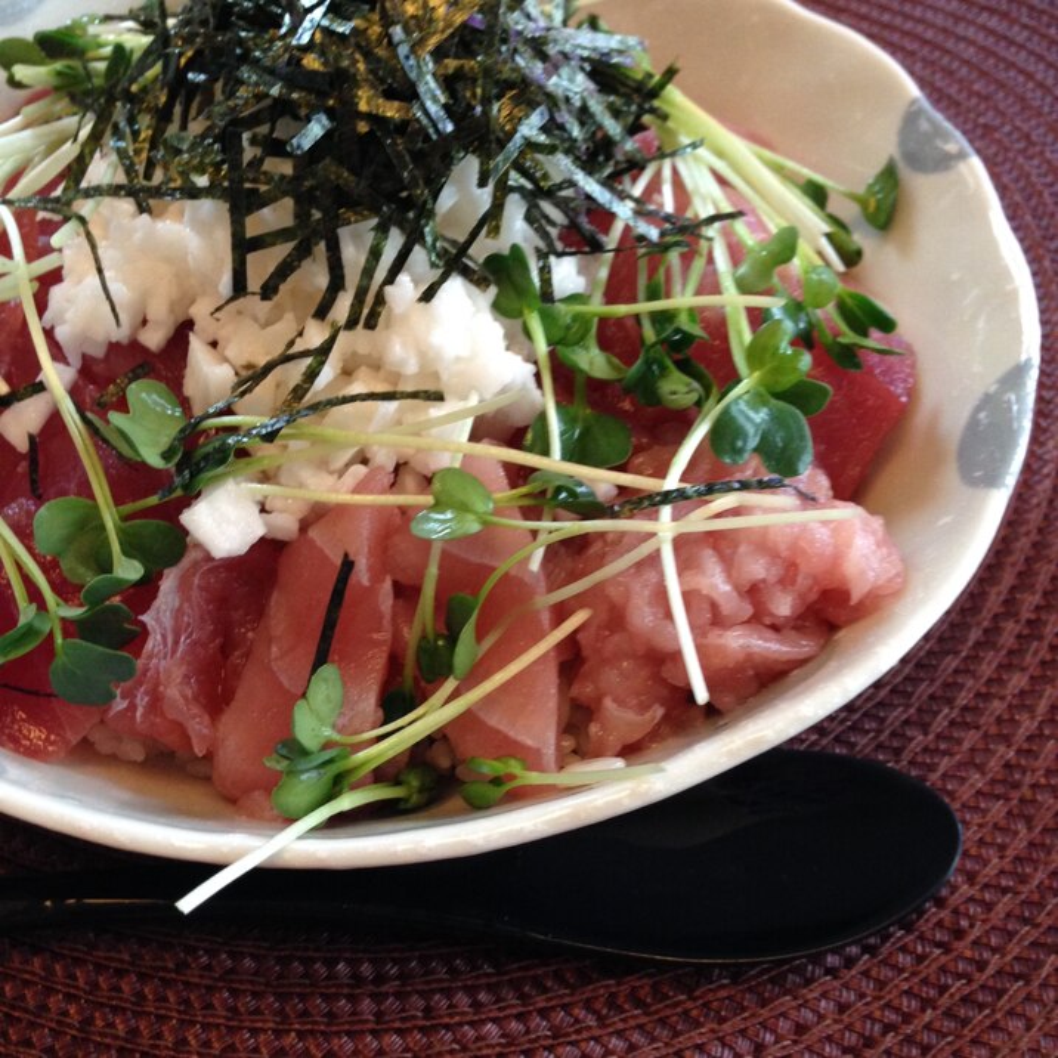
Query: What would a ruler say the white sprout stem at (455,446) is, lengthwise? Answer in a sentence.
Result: Taking its longest dimension, the white sprout stem at (455,446) measures about 0.070 meters.
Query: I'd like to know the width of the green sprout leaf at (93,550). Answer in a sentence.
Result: From the image, the width of the green sprout leaf at (93,550) is estimated at 0.014 meters.
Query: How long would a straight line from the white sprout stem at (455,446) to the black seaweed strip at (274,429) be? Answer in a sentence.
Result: The direct distance between the white sprout stem at (455,446) and the black seaweed strip at (274,429) works out to 0.026 meters.
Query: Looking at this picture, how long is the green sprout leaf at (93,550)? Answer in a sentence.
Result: The estimate for the length of the green sprout leaf at (93,550) is 0.021 meters.
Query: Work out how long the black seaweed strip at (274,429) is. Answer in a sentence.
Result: Tip to tip, the black seaweed strip at (274,429) measures about 0.042 meters.
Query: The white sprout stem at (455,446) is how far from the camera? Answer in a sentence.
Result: In this image, the depth of the white sprout stem at (455,446) is roughly 0.227 meters.
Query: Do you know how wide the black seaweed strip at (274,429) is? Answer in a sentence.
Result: The breadth of the black seaweed strip at (274,429) is about 0.002 meters.
